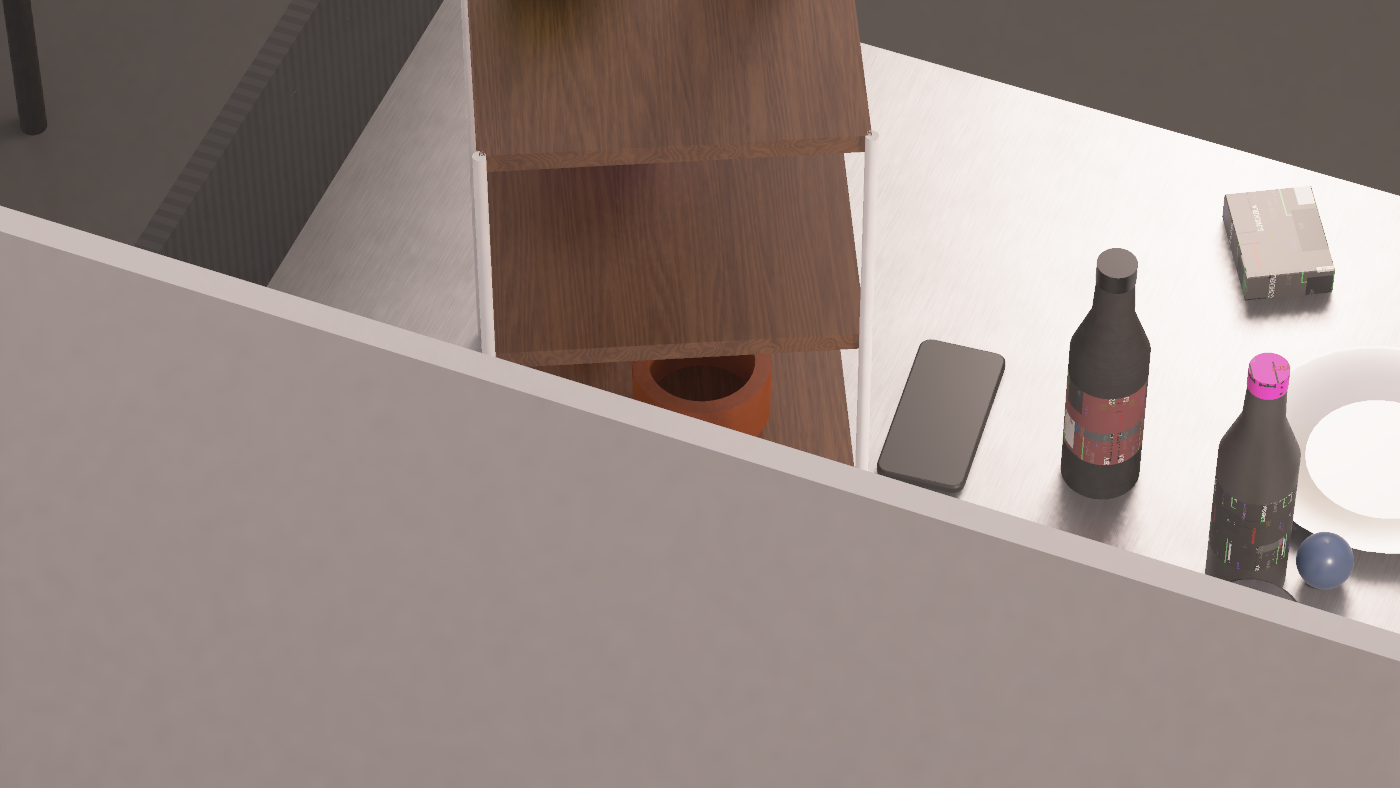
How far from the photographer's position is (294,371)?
3.42 metres

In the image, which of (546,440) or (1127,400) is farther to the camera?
(1127,400)

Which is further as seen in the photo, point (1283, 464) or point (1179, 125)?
point (1179, 125)

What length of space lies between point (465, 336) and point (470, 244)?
0.317ft

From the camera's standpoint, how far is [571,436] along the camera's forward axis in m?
3.35

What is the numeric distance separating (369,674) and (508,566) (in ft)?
0.65

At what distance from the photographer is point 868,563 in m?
3.33

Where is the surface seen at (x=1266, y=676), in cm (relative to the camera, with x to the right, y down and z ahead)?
(34.4, 17.2, 325.8)

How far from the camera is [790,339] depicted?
3.61 m

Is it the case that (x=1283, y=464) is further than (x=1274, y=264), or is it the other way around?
(x=1274, y=264)

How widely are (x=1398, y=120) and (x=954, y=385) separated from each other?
60.35 inches

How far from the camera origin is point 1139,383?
395.0 centimetres

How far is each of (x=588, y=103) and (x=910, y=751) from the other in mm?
469

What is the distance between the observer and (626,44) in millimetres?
3521

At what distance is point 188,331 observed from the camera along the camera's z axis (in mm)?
3431

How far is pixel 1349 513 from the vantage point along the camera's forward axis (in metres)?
4.02

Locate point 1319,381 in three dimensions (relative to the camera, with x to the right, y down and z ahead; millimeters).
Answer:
(473, -10, 4097)
